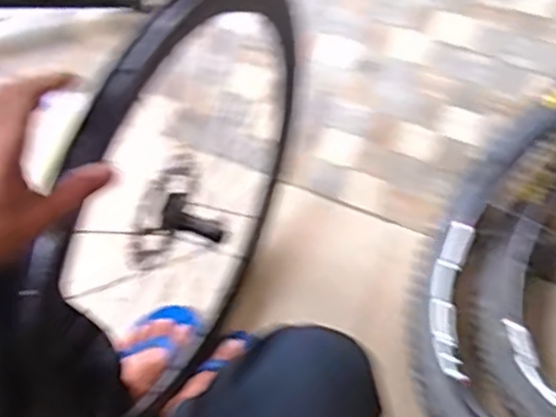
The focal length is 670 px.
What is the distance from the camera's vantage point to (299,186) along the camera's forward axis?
1161 millimetres

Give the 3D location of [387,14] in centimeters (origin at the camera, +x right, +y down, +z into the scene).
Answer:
(21.5, -38.4, 132.3)

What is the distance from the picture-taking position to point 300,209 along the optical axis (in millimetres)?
1164

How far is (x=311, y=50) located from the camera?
1.238m

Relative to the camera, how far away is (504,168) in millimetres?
1133

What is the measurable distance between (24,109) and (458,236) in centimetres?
82.6

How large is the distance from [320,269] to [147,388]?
0.373 meters

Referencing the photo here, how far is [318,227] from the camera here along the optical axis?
1.166m

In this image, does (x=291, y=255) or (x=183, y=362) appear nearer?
(x=183, y=362)

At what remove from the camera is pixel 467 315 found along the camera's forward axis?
3.494ft

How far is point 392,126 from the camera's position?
1.243m

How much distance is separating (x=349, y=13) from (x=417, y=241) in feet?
1.536

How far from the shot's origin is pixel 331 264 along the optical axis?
1.162 meters

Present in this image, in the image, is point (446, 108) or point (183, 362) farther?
point (446, 108)

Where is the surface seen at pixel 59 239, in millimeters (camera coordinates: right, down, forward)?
(-178, 25, 530)

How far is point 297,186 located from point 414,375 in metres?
0.358

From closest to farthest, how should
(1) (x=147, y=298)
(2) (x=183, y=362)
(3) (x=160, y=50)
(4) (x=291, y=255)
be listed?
(3) (x=160, y=50), (1) (x=147, y=298), (2) (x=183, y=362), (4) (x=291, y=255)

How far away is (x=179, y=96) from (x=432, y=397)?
661 mm

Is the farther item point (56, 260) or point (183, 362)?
point (183, 362)

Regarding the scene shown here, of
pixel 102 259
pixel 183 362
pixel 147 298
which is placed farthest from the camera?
pixel 183 362

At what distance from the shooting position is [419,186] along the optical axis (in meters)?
1.214

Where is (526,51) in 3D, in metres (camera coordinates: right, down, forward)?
(0.480, -0.306, 1.332)

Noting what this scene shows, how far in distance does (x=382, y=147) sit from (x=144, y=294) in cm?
60.6
